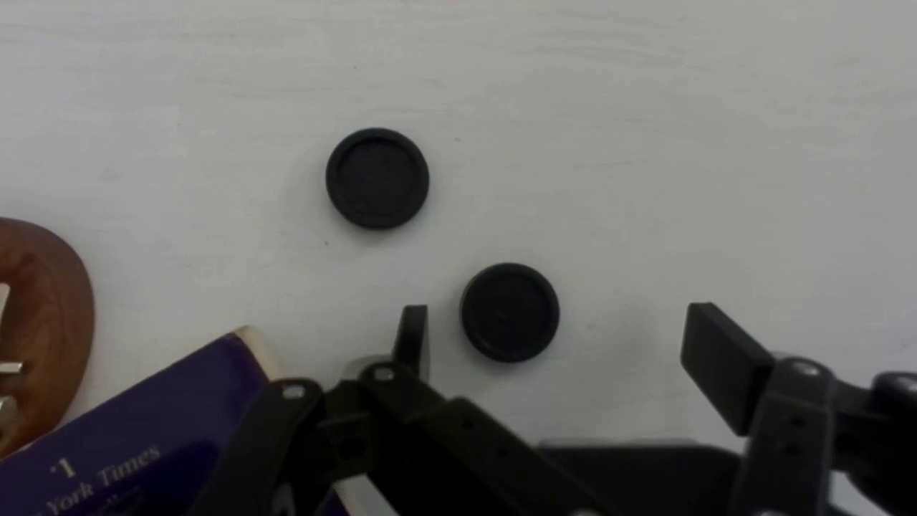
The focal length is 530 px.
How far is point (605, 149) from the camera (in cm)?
17.6
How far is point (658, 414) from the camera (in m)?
0.17
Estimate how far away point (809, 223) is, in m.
0.18
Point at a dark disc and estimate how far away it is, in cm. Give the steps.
Pixel: (509, 312)
Opposite edges: (506, 363), (512, 263)
Span in pixels = √((512 − 506)² + (363 − 263)²) = 100 px
True span ≈ 3.1 cm
Distance = focal length × true span ÷ span in pixels = 530 × 3.1 ÷ 100 = 16.4 cm
